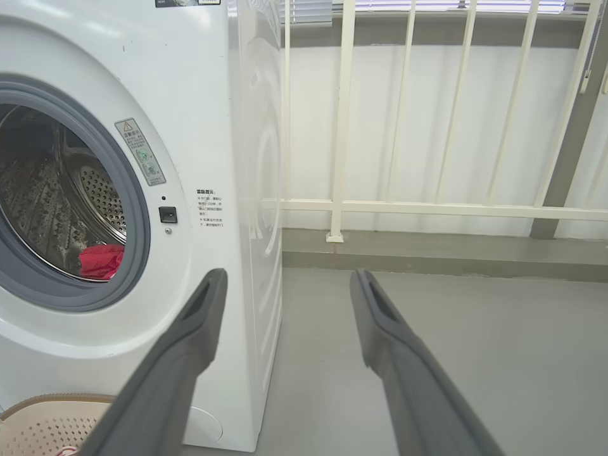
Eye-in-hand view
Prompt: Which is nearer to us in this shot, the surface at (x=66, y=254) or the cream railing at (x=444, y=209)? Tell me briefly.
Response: The surface at (x=66, y=254) is closer.

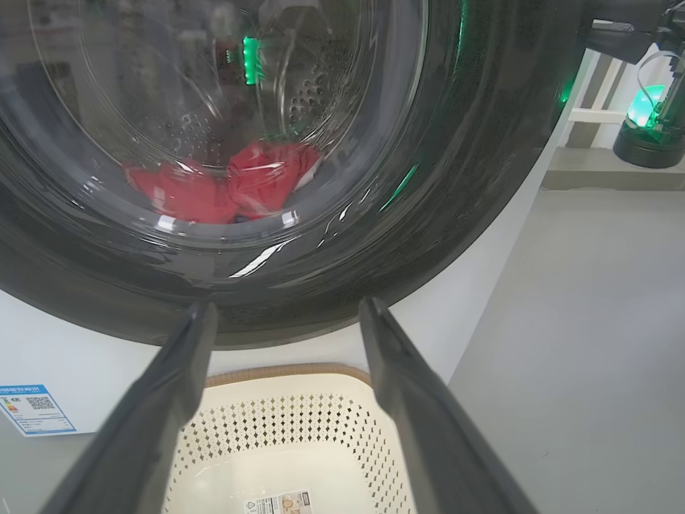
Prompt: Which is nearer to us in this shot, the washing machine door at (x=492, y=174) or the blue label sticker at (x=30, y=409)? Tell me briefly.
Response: The washing machine door is closer.

